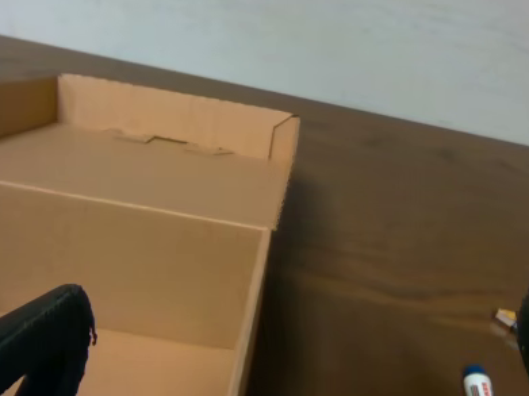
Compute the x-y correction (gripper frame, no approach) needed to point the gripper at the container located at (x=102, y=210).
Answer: left 10.5 cm; down 4.8 cm
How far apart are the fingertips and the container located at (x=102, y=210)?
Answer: 17.0 cm
